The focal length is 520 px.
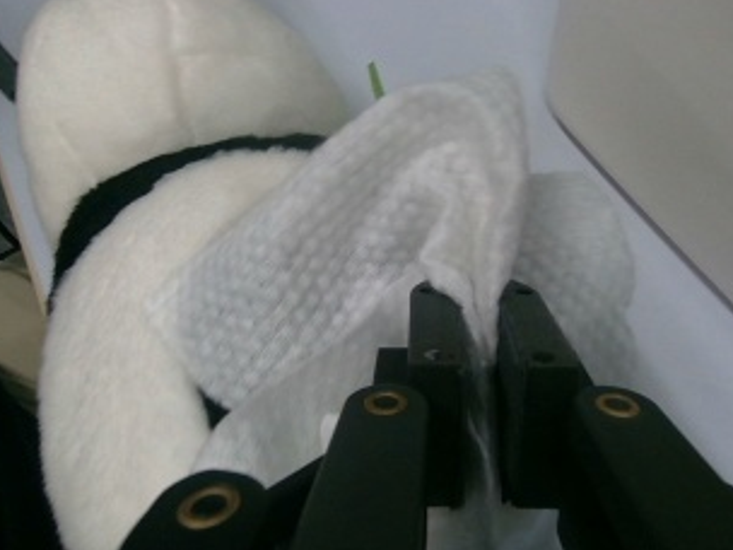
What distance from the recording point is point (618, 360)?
0.129 metres

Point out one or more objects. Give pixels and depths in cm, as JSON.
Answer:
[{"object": "wipe", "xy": [389, 232], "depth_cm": 12.2}]

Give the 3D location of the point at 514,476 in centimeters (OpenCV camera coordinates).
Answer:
(2.3, 3.1, 7.8)

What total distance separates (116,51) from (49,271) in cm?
17.2

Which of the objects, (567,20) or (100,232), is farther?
(567,20)

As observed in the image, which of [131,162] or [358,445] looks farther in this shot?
[131,162]

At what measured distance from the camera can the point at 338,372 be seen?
113 mm

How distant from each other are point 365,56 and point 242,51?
0.492 ft

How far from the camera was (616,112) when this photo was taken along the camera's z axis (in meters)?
0.222

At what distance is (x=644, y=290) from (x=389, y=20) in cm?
21.5

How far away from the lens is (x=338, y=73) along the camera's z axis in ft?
1.012

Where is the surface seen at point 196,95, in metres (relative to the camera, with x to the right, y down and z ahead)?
(-0.053, -0.056, 0.170)

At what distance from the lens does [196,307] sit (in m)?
0.125

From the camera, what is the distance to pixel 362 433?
2.59 inches

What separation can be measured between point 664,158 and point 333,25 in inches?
8.24

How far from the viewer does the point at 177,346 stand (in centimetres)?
12.5

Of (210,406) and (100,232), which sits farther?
(100,232)

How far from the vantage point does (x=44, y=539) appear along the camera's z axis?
33.4 centimetres
